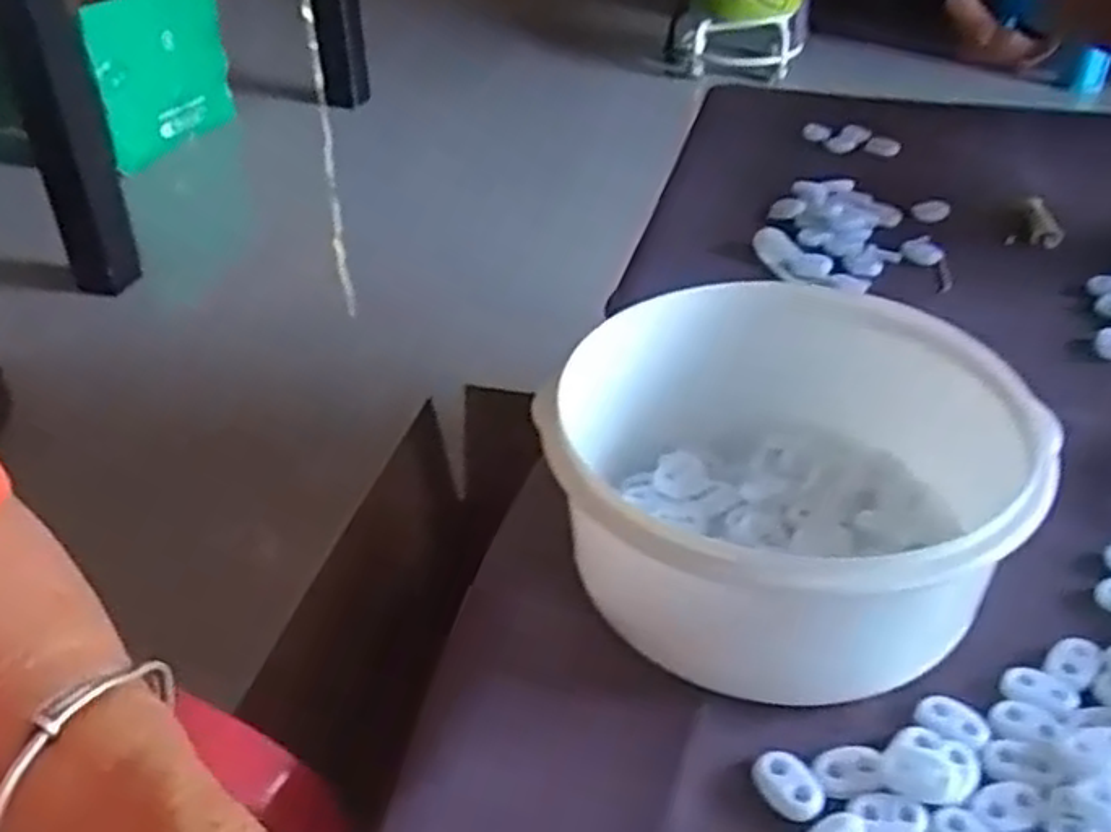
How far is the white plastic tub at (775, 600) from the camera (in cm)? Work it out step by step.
Endpoints: (539, 438), (1064, 438)
Real size ~ 18.4 cm
Size in pixels = 1064 - 539 = 525 px
Focal length ~ 1020 px
Distance from the camera = focal length * real size / size in pixels = 1020 * 18.4 / 525 = 35.7 cm
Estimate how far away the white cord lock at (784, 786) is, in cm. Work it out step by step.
Endpoints: (762, 753), (814, 818)
Real size ~ 2.5 cm
Size in pixels = sqrt((814 - 762)**2 + (818 - 753)**2) = 83 px
Distance from the camera = focal length * real size / size in pixels = 1020 * 2.5 / 83 = 30.7 cm
